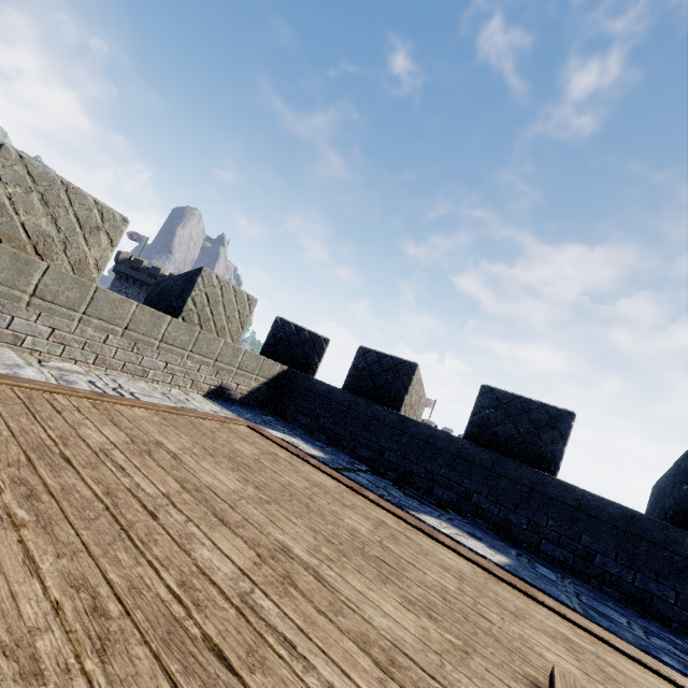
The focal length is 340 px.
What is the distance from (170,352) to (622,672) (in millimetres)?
5787

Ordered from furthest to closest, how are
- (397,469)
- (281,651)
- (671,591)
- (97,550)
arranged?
(397,469) > (671,591) > (97,550) > (281,651)

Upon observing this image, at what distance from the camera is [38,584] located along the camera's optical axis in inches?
45.0

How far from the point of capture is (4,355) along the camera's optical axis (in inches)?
138

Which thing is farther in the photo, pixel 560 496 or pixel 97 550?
pixel 560 496

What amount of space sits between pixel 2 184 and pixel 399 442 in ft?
19.8

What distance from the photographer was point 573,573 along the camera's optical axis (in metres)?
4.25

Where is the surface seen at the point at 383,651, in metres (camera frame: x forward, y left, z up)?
(1.51, -0.17, -1.35)

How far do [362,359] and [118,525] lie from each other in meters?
5.54

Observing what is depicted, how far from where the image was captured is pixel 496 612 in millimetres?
2371

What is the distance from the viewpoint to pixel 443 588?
7.80 feet

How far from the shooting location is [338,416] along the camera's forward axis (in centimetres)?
650

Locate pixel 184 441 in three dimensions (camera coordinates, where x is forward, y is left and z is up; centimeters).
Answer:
(318, 148, -90)

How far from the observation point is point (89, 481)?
1.89 metres

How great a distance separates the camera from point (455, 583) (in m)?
2.55

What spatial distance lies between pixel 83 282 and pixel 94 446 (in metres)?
2.78

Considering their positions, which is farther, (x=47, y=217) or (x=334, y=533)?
(x=47, y=217)

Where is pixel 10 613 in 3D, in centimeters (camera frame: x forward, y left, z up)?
(101, 98, -79)

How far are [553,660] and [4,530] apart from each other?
9.42 ft

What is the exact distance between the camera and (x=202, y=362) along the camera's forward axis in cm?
578

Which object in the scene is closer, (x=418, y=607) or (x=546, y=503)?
(x=418, y=607)

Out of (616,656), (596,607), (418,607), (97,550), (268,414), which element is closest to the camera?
(97,550)

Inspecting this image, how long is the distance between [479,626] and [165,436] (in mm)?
2766
